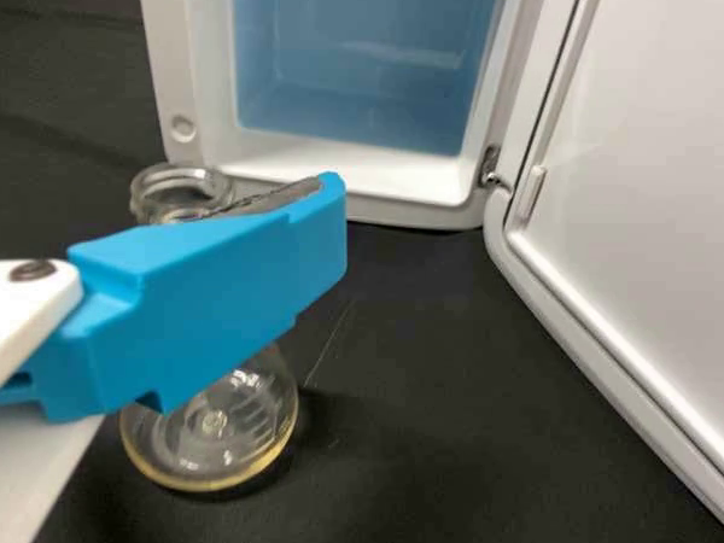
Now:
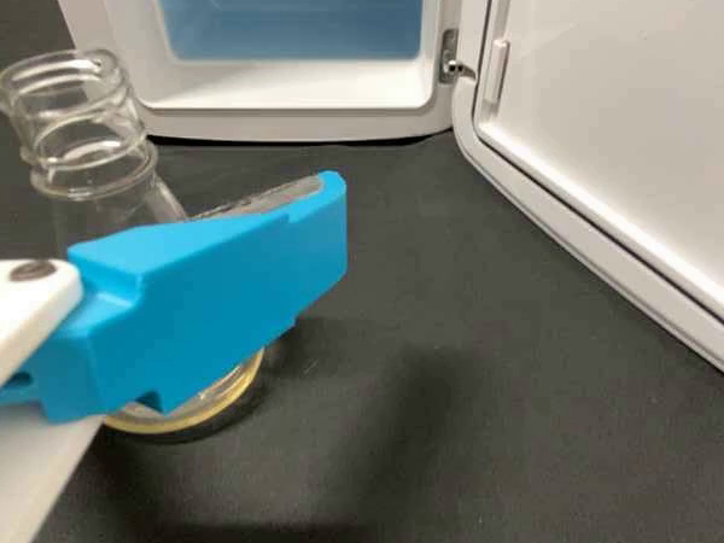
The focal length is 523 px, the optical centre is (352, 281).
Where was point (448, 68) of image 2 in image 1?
[486, 179]
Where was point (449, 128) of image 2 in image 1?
[479, 227]
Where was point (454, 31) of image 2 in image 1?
[496, 148]
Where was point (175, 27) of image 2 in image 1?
[244, 98]
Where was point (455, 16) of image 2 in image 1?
[500, 135]
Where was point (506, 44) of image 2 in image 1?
[543, 170]
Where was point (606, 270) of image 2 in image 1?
[612, 391]
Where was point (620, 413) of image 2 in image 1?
[612, 534]
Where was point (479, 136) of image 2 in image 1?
[507, 242]
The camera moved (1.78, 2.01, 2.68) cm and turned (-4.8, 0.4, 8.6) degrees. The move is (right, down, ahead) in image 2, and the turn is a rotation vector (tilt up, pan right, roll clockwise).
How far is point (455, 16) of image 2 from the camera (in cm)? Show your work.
In image 1: (500, 135)
Lens distortion: small
Corrected for the turn = (500, 135) rotated by (4.8, -0.4, -8.6) degrees = (473, 66)
Parallax in y = 66 - 16 = 50 px
Pixels from centre = 66 - 281 = -215 px
Depth = (focal length * move down - pixels from centre * move ahead) / parallax = (523 * 2.01 - (-215) * 2.68) / 50 = (1051.23 - (-576.2)) / 50 = 1627.43 / 50 = 32.5 cm
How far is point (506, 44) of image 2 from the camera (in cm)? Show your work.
In image 1: (543, 170)
Lens distortion: small
Corrected for the turn = (543, 170) rotated by (4.8, -0.4, -8.6) degrees = (521, 96)
Parallax in y = 96 - 44 = 52 px
Pixels from centre = 96 - 281 = -185 px
Depth = (focal length * move down - pixels from centre * move ahead) / parallax = (523 * 2.01 - (-185) * 2.68) / 52 = (1051.23 - (-495.8)) / 52 = 1547.03 / 52 = 29.8 cm
